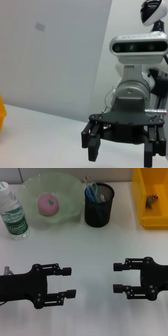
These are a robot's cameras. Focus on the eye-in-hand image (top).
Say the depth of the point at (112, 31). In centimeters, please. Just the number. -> 241.1
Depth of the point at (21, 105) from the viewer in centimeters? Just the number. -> 85.3
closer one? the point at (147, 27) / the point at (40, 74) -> point at (40, 74)
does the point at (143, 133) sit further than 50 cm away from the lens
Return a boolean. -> false
